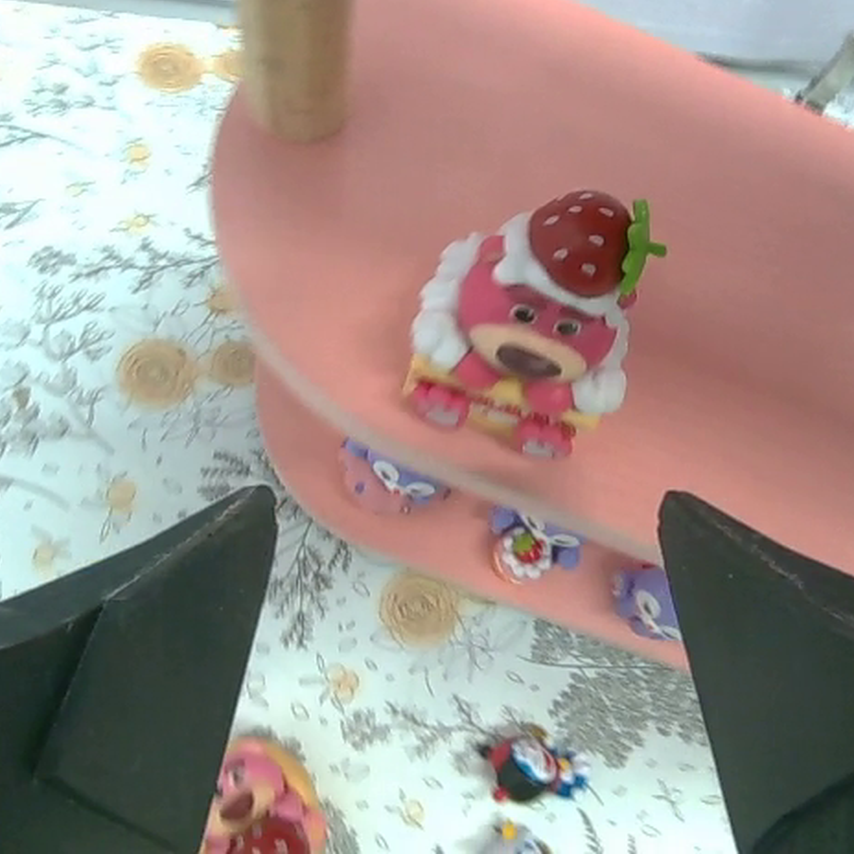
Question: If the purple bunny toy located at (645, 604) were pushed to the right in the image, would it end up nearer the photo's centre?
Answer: no

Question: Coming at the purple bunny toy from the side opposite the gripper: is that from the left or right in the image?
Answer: right

